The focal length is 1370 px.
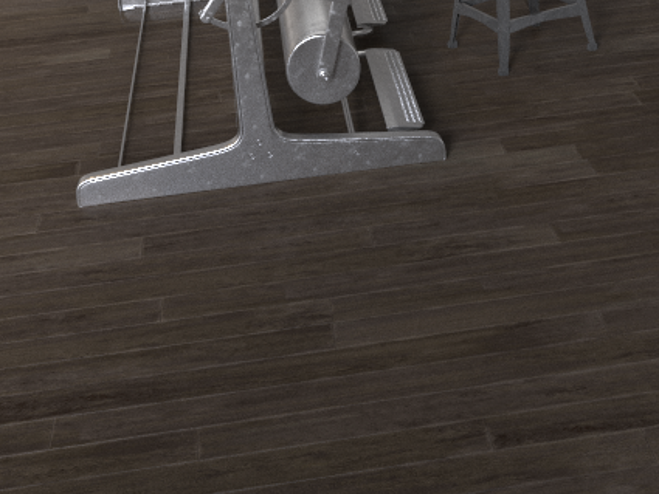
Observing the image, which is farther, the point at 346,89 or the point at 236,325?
the point at 346,89

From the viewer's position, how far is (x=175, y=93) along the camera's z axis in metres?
4.37

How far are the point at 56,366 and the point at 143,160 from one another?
41.9 inches

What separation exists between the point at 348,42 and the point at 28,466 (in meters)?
1.49

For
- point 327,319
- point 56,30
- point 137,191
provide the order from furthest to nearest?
point 56,30
point 137,191
point 327,319

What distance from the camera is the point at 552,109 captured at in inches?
155

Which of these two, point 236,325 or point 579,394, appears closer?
point 579,394

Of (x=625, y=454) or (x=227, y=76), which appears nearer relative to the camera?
(x=625, y=454)

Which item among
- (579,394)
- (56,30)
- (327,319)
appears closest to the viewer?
(579,394)

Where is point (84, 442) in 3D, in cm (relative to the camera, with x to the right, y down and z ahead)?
(-47, 37, 271)

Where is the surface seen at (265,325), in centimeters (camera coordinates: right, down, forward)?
(-14, 17, 303)

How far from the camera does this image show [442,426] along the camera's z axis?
261 cm

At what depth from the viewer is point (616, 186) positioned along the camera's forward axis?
3.43 meters

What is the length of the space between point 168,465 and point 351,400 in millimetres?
375

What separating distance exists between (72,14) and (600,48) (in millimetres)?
2050

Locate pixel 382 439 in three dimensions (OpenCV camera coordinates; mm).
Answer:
(101, 361, 2596)

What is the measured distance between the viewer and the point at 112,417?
2778 mm

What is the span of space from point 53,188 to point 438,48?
138 cm

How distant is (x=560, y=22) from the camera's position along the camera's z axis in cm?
460

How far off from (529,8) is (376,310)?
1.90 m

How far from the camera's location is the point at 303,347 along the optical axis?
2926 millimetres

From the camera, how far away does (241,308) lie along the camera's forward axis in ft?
10.2

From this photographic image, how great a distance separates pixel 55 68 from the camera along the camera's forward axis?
470 centimetres
